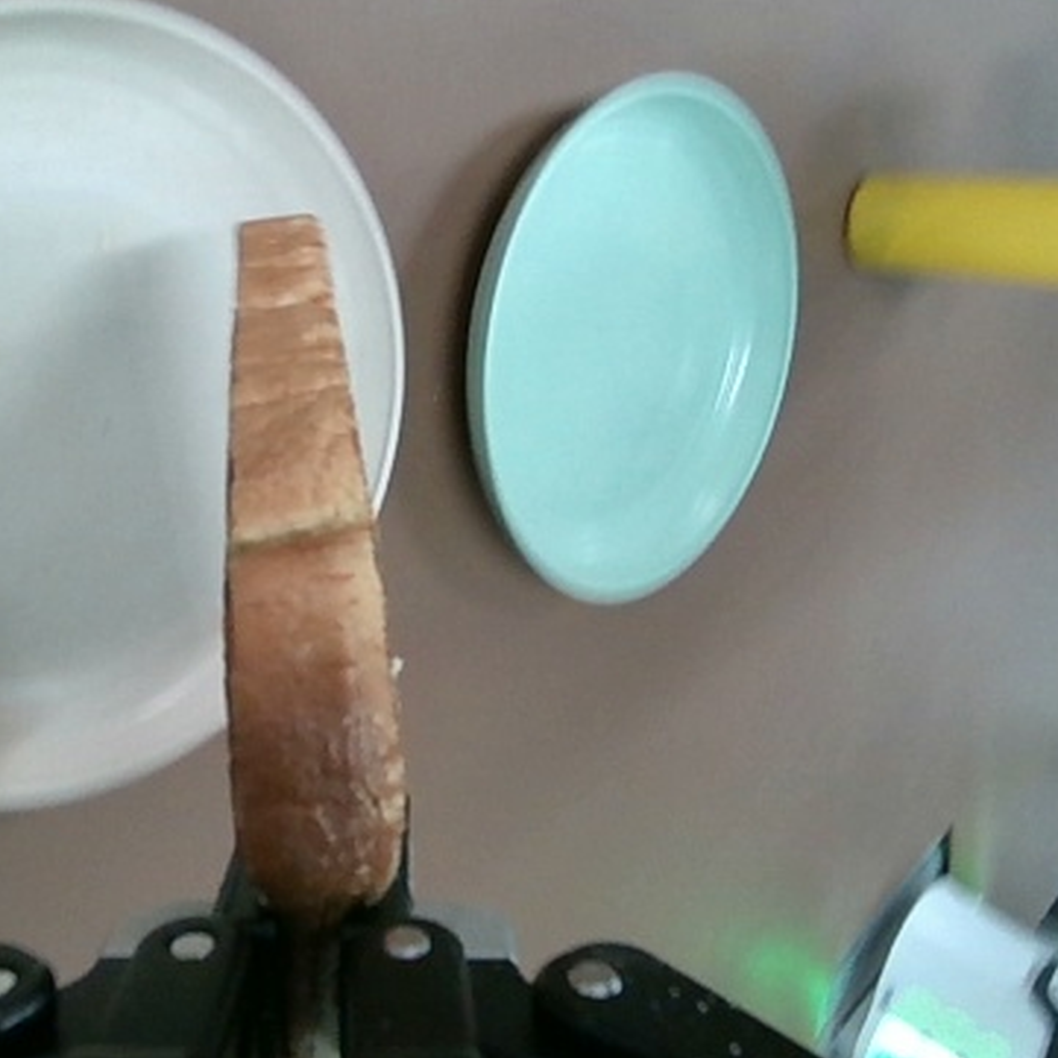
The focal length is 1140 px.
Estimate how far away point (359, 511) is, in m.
0.140
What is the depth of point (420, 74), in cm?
37.0
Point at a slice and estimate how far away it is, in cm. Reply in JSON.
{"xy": [317, 772], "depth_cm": 12.2}
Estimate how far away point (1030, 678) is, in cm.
98.3
